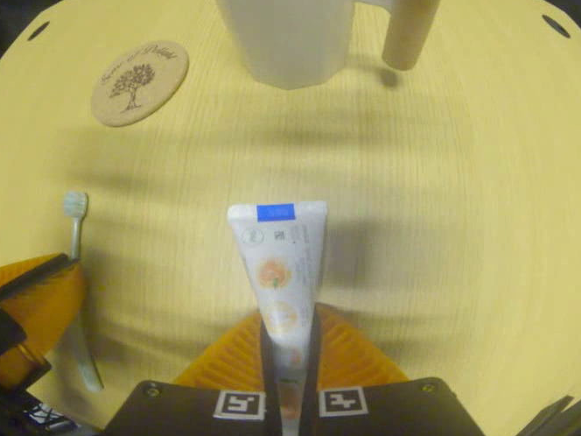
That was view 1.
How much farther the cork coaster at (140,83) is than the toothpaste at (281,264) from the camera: 57mm.
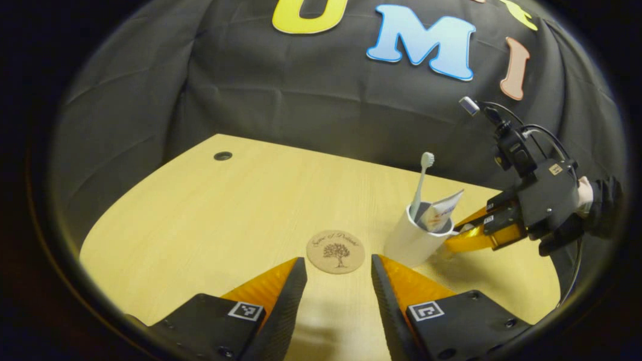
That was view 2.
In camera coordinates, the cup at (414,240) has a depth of 260mm.
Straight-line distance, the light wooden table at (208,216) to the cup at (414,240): 390mm.
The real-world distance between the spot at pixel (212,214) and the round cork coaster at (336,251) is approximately 262mm.
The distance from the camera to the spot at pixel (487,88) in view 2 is 465mm.
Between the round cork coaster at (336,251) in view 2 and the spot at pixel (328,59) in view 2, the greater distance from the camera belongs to the spot at pixel (328,59) in view 2.
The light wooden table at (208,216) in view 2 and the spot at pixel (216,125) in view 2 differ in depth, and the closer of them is the light wooden table at (208,216) in view 2.
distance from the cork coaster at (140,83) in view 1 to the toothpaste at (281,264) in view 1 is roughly 178mm
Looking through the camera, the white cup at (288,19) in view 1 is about 103mm away.
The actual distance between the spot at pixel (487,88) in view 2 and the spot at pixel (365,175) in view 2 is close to 690mm.
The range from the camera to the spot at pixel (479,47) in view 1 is 166mm.
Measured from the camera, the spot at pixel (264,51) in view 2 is 634mm away.
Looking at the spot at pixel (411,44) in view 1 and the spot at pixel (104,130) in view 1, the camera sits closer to the spot at pixel (411,44) in view 1.
